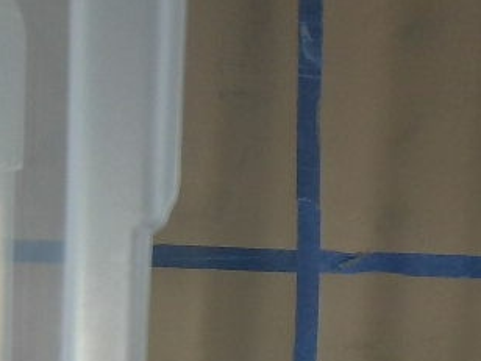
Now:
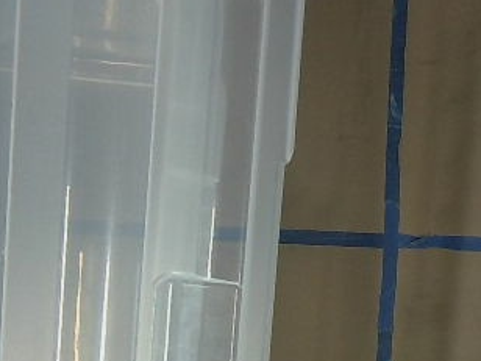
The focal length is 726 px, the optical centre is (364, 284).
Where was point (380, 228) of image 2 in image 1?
[291, 242]
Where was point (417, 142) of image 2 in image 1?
[348, 103]
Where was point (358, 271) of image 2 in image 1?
[261, 308]
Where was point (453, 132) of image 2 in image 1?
[406, 85]
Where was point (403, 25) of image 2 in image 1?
out of view
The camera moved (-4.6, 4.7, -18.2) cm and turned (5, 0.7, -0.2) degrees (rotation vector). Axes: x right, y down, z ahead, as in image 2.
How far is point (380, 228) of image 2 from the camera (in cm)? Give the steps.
In image 1: (291, 242)
Lens distortion: small
With the camera's turn undone = (291, 242) rotated by (-5, -0.7, 0.2) degrees = (282, 305)
Disparity in x = 282 − 380 = -98 px
Pixels from centre = 282 − 364 = -82 px
Depth = (focal length × move right − pixels from centre × move ahead) / disparity = (726 × (-4.6) − (-82) × (-18.2)) / (-98) = (-3339.6 − 1492.4) / (-98) = -4832 / (-98) = 49.3 cm
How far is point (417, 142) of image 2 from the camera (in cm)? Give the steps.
In image 1: (348, 103)
Lens distortion: small
With the camera's turn undone = (348, 103) rotated by (-5, -0.7, 0.2) degrees = (340, 169)
Disparity in x = 340 − 417 = -77 px
Pixels from centre = 340 − 364 = -24 px
Depth = (focal length × move right − pixels from centre × move ahead) / disparity = (726 × (-4.6) − (-24) × (-18.2)) / (-77) = (-3339.6 − 436.8) / (-77) = -3776.4 / (-77) = 49.0 cm
